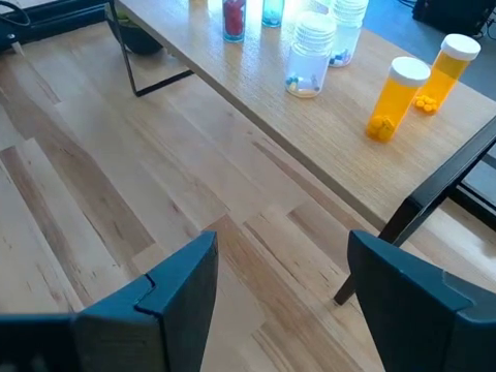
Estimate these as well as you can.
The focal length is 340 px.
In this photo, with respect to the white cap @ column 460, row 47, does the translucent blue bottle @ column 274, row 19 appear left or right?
left
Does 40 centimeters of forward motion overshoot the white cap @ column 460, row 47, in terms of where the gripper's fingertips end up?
yep
